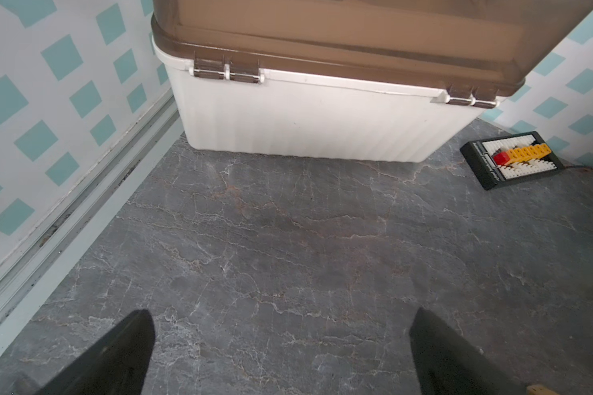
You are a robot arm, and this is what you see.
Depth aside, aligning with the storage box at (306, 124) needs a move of 3 centimetres to the right and 1 centimetre up.
